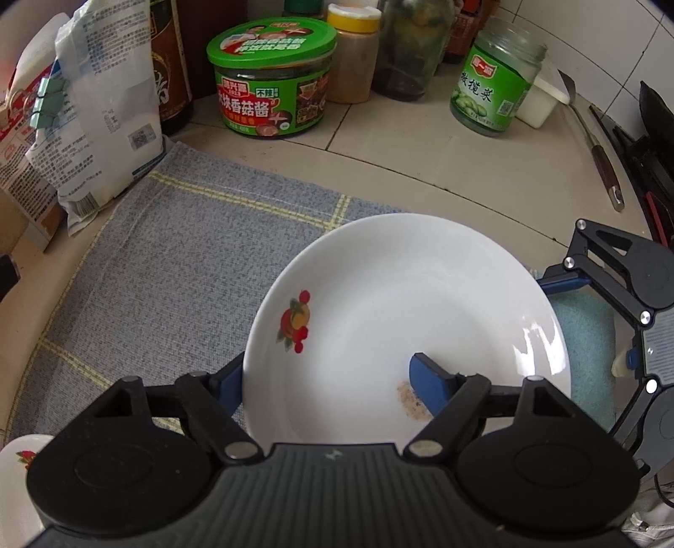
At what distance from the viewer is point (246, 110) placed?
20.5 centimetres

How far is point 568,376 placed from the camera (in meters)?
0.132

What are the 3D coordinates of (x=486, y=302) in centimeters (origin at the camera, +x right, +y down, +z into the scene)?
(8.9, 1.1, 17.0)

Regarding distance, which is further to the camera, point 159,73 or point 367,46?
point 367,46

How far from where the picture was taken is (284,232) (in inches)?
7.54

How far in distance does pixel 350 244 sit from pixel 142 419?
4.79 inches

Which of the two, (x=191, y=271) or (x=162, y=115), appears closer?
(x=191, y=271)

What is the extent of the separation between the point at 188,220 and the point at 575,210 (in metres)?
0.361

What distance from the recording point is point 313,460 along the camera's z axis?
0.185 feet

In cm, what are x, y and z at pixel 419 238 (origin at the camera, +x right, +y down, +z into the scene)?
(4.6, -2.4, 16.6)

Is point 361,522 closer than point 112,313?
Yes

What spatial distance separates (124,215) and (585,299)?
0.367 m

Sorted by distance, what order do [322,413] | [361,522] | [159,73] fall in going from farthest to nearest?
1. [159,73]
2. [322,413]
3. [361,522]

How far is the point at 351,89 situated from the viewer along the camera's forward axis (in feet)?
0.838

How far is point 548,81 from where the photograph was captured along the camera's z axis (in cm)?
24.7

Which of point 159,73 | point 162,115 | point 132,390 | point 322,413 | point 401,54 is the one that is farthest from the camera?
point 401,54

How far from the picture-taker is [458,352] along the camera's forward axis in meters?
0.162

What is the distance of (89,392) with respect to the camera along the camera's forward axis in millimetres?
133

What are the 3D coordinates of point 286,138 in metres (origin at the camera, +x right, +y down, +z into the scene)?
(-0.039, -0.118, 0.236)

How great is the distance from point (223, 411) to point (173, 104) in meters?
0.245

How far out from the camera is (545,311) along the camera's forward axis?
0.150 metres

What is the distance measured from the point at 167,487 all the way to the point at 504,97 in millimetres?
342

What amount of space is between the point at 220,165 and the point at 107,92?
0.104 meters
